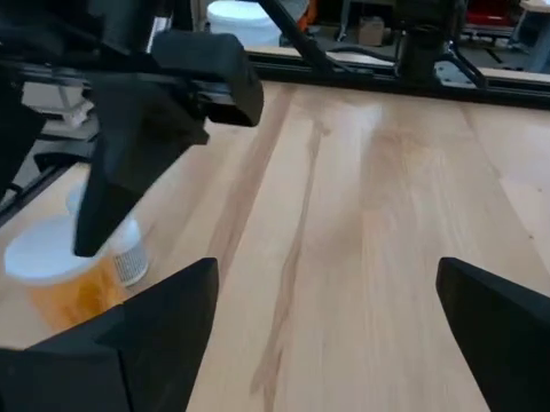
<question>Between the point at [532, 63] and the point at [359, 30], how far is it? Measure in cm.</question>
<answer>Roughly 184.1 cm.</answer>
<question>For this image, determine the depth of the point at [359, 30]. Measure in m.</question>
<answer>Depth: 3.651 m.</answer>
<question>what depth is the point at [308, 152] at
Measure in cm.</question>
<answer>It's roughly 39.6 cm from the lens.</answer>
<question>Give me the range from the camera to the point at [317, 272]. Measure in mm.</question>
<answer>Around 261 mm.</answer>
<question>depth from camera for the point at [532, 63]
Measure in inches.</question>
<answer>I'd estimate 87.3 in.</answer>
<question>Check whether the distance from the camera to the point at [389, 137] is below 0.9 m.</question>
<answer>Yep</answer>
